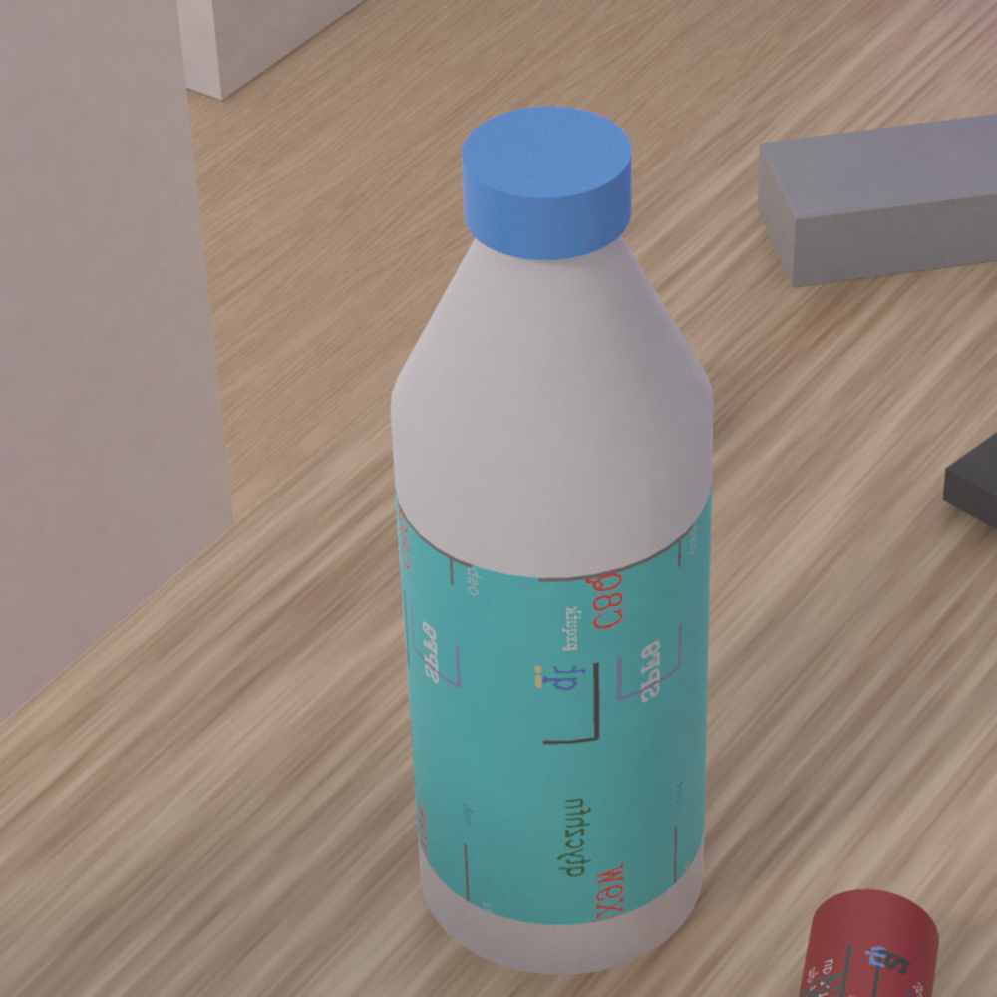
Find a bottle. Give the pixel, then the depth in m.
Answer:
(555, 565), 0.542 m

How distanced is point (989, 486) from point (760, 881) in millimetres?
133

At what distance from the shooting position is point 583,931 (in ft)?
1.983

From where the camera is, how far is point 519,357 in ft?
1.730

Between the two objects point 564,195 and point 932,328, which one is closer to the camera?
point 564,195

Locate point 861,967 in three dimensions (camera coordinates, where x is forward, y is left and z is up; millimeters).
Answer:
(577, -71, -91)

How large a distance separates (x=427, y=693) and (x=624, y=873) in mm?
56

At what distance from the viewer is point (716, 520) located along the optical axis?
2.378 ft

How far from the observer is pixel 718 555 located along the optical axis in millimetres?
714

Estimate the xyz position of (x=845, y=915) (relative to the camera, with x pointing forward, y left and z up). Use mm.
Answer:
(589, -69, -83)

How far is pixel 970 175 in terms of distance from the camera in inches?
31.41

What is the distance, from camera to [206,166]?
241.7cm

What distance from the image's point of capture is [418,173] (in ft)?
7.873

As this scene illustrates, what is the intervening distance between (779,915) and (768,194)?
256 millimetres

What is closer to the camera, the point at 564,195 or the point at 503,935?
the point at 564,195

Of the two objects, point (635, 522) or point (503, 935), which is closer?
point (635, 522)

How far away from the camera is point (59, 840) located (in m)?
0.646

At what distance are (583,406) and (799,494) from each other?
0.695ft
